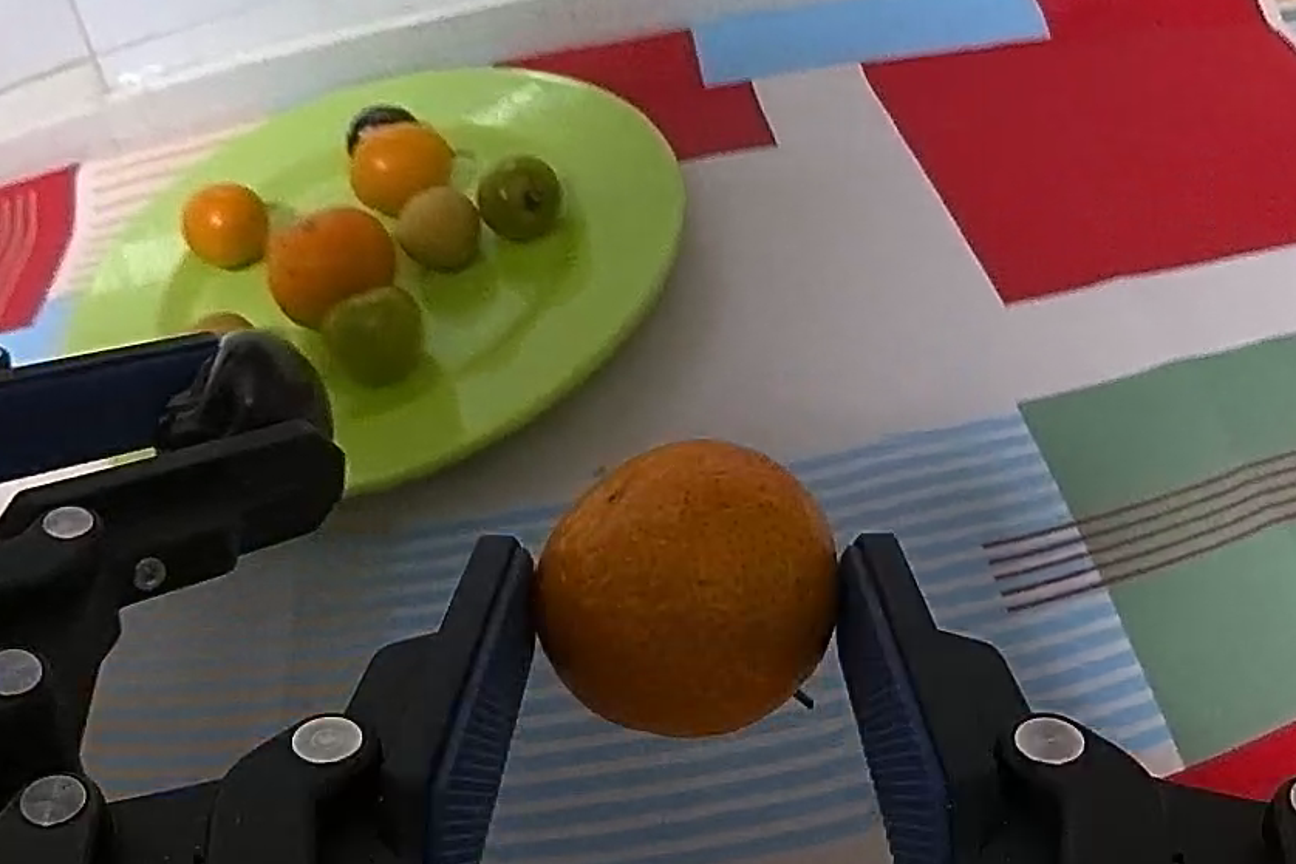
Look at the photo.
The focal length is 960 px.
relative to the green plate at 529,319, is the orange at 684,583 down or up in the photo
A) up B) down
B
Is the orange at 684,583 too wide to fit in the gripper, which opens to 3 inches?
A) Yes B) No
B
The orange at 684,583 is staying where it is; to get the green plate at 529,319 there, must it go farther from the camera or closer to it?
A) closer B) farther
A
